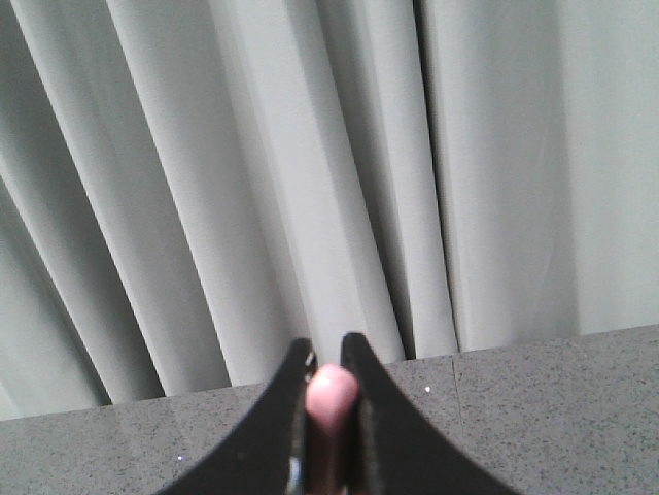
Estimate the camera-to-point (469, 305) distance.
47.9 cm

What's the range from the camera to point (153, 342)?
54.9 cm

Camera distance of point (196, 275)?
54.4 cm

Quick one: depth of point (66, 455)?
49.7 cm

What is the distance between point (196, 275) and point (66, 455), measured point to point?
20.9 cm

